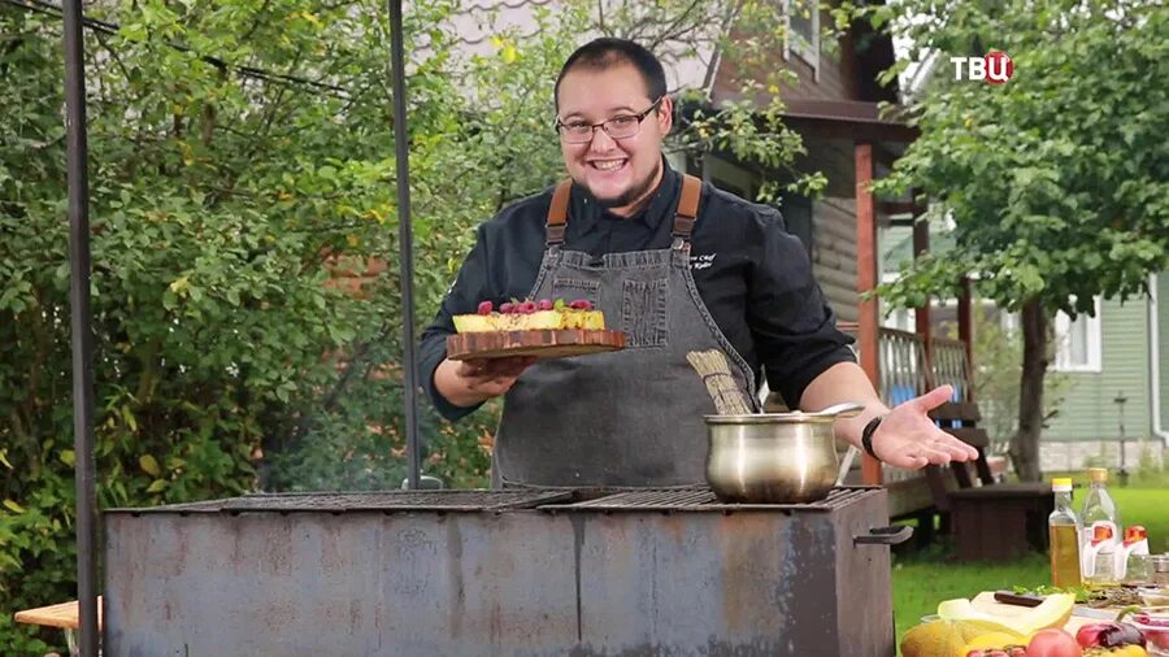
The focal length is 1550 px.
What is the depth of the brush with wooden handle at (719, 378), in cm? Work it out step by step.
Edges: (703, 350), (740, 414)
Actual size ≈ 13.1 cm
Size in pixels = √((740 − 703)² + (414 − 350)²) = 74 px
Depth = focal length × actual size ÷ size in pixels = 1550 × 13.1 ÷ 74 = 274.4 cm
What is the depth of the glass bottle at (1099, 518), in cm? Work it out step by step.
Edges: (1100, 468), (1102, 584)
Actual size ≈ 28.3 cm
Size in pixels = √((1102 − 1100)² + (584 − 468)²) = 116 px
Depth = focal length × actual size ÷ size in pixels = 1550 × 28.3 ÷ 116 = 378.1 cm
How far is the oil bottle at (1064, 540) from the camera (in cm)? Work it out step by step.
Edges: (1063, 477), (1065, 590)
Actual size ≈ 28.4 cm
Size in pixels = √((1065 − 1063)² + (590 − 477)²) = 113 px
Depth = focal length × actual size ÷ size in pixels = 1550 × 28.4 ÷ 113 = 389.6 cm
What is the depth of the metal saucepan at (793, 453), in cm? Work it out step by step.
Edges: (704, 422), (862, 408)
Actual size ≈ 22.6 cm
Size in pixels = √((862 − 704)² + (422 − 408)²) = 159 px
Depth = focal length × actual size ÷ size in pixels = 1550 × 22.6 ÷ 159 = 220.3 cm
